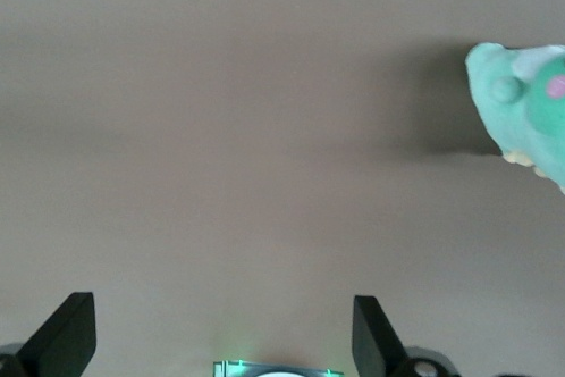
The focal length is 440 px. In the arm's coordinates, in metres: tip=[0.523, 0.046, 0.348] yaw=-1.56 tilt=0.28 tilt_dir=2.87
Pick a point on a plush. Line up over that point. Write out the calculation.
Plush: at (555, 115)
Spot straight below the gripper: (268, 80)
Error right in the image ≈ 0.218 m
Error up in the image ≈ 0.015 m (measured in the arm's xy plane; from this camera angle, the point appears below the landing spot)
Image right, in the arm's axes = (cos(yaw), sin(yaw)) = (cos(-1.56), sin(-1.56)) = (0.011, -1.000)
Image up, in the arm's axes = (-sin(yaw), cos(yaw)) = (1.000, 0.011)
Move = error right × image right + error up × image up = 0.218 × (0.011, -1.000) + 0.015 × (1.000, 0.011) = (0.017, -0.218) m
Goal = tip + move = (0.523, 0.046) + (0.017, -0.218) = (0.540, -0.172) m
Distance to move = √(0.017² + (-0.218)²) = 0.219 m
Lined up before the move (within 0.02 m)? 0.219 ≥ 0.02, so no
